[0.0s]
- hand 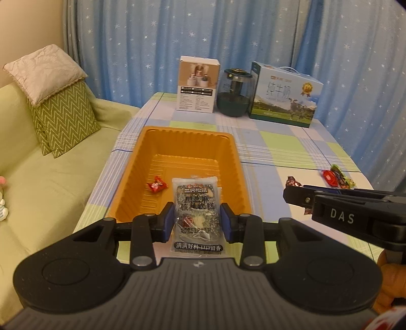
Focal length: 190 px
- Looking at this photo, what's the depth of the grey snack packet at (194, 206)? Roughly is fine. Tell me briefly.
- About 14 cm from the camera.
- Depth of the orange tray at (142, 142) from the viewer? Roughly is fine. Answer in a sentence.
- I'd estimate 38 cm.
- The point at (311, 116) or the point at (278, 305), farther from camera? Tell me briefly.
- The point at (311, 116), by depth.
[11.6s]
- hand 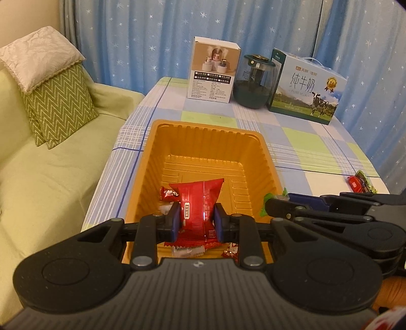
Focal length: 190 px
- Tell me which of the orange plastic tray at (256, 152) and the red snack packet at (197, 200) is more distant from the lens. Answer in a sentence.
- The orange plastic tray is the farther one.
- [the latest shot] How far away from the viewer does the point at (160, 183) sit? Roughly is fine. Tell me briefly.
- 32 cm.
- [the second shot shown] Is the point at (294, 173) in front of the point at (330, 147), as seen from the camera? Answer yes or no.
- Yes.
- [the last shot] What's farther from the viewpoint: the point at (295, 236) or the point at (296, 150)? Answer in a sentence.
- The farther one is the point at (296, 150).
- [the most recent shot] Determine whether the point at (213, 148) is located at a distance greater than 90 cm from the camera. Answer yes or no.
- No.
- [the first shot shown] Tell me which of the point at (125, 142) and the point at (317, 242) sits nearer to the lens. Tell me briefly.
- Should be the point at (317, 242).
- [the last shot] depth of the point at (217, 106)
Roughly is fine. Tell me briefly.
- Looks like 55 cm.
